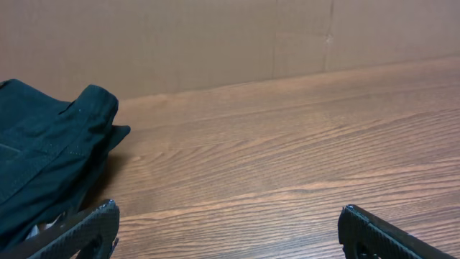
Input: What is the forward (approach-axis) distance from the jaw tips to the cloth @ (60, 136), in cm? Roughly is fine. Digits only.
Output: 16
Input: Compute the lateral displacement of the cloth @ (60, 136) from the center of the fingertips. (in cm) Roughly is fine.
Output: left: 19
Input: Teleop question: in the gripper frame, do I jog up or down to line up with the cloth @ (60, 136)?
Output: down
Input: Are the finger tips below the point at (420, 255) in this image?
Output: no
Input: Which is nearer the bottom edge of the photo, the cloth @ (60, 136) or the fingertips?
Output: the fingertips
